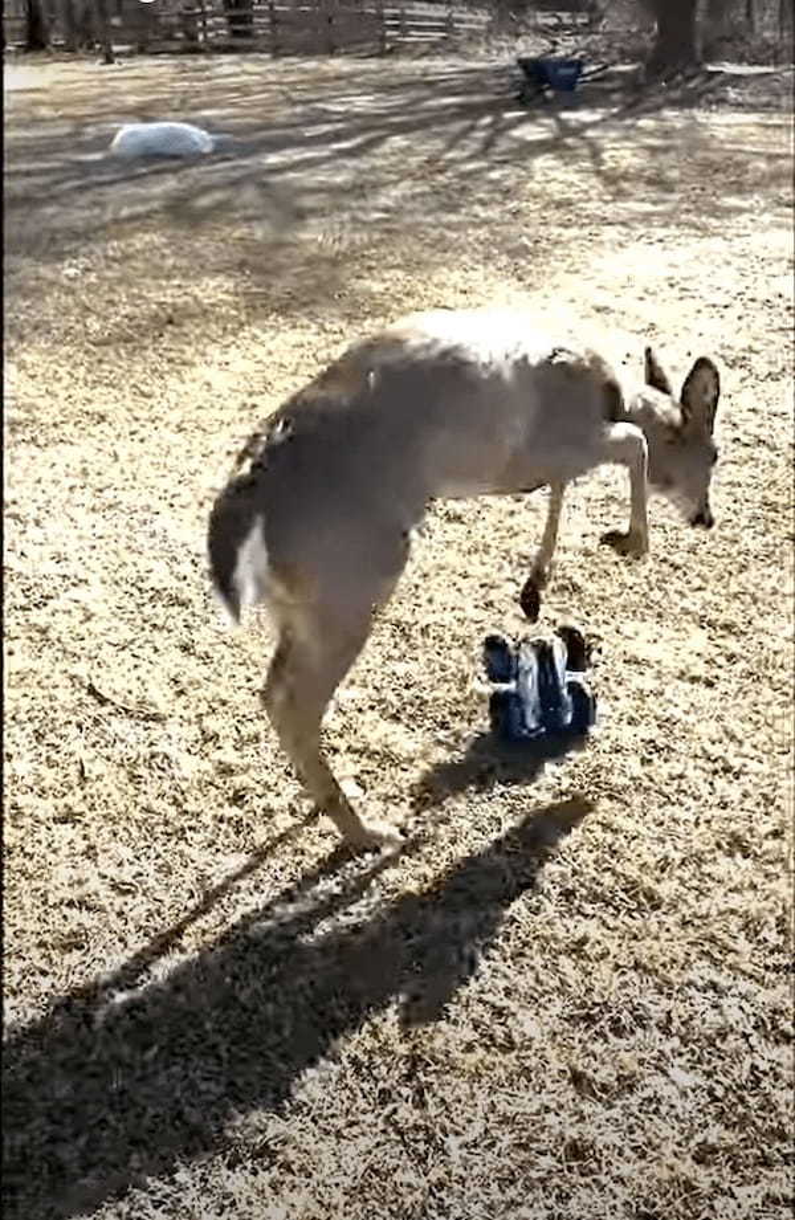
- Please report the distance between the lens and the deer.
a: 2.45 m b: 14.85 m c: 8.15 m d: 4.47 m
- d
